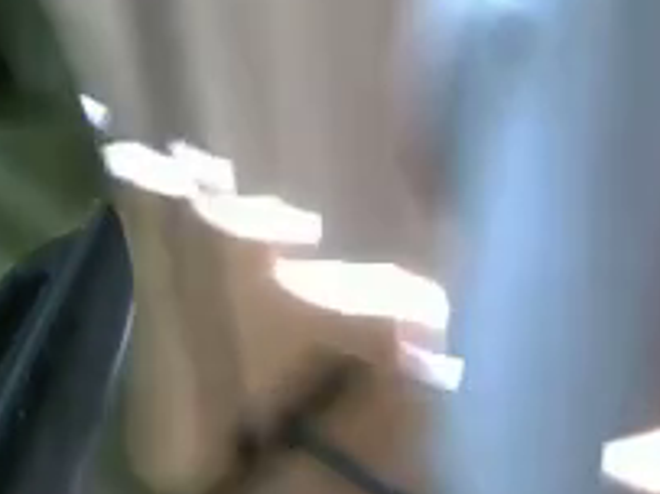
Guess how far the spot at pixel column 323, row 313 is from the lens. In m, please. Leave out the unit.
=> 1.24
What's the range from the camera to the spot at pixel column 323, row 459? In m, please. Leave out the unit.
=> 1.13
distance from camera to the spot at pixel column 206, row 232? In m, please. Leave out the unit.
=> 1.31
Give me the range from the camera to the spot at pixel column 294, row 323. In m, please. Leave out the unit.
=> 1.23
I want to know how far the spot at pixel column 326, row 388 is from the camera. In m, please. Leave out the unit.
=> 1.18
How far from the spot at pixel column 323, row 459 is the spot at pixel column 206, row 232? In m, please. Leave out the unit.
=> 0.34
